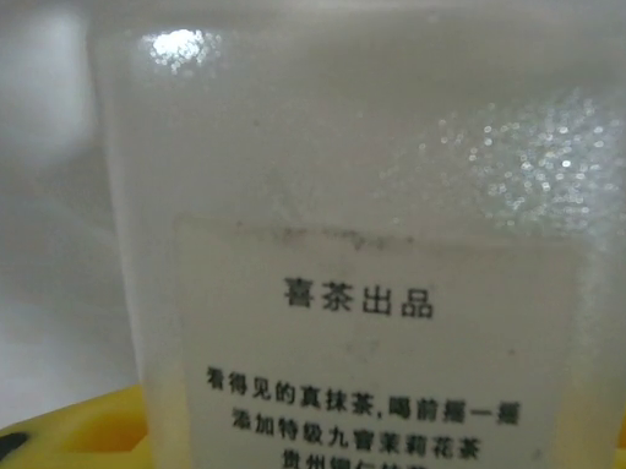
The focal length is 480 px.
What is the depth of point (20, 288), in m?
0.316
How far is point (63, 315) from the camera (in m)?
0.344
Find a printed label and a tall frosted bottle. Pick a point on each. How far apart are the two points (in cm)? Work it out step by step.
Printed label: at (355, 358), depth ≈ 4.9 cm
Tall frosted bottle: at (396, 129), depth ≈ 4.7 cm
Difference across the image ≈ 2.3 cm
Depth difference = 4.9 - 4.7 = 0.2 cm
Distance = sqrt(difference across the image^2 + depth difference^2) = sqrt(2.3^2 + 0.2^2) = 2.3 cm
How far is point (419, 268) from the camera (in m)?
0.048
